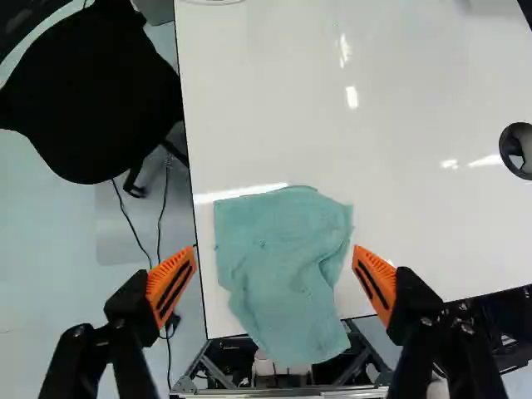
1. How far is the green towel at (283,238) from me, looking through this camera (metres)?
0.257 m
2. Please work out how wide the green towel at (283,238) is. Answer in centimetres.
15.3 cm
